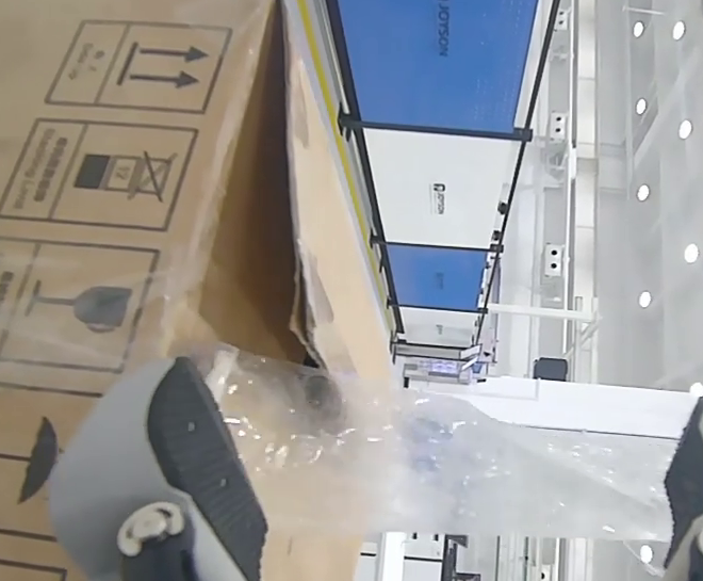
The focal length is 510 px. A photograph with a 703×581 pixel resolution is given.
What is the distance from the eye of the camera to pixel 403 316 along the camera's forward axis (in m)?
5.205

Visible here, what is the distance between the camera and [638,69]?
6.981 metres

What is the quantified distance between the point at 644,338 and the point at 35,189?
732.6 cm

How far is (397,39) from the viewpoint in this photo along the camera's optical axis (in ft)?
8.656

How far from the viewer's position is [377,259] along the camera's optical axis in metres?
4.531

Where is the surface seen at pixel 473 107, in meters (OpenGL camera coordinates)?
(0.666, 0.994, -2.875)

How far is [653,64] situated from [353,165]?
19.255 feet

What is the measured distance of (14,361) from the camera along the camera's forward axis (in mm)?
133

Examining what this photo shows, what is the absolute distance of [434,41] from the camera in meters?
2.587

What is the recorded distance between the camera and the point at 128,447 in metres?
0.091

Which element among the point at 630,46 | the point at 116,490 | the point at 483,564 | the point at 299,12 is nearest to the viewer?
the point at 116,490

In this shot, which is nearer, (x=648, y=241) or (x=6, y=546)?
(x=6, y=546)

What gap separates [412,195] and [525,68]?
1239 millimetres

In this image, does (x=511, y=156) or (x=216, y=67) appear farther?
(x=511, y=156)

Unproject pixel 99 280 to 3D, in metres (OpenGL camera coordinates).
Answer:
(-0.062, 0.002, -0.140)

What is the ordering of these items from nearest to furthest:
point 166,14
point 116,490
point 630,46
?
point 116,490
point 166,14
point 630,46

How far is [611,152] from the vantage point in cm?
694.0

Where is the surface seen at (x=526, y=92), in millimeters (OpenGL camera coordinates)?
(910, 1034, -2712)

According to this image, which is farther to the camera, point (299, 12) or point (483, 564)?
point (483, 564)

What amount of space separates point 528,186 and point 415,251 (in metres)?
3.327

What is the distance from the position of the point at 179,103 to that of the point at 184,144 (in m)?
0.015

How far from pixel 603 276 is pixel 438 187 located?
13.823 ft

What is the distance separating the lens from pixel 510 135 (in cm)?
300.0
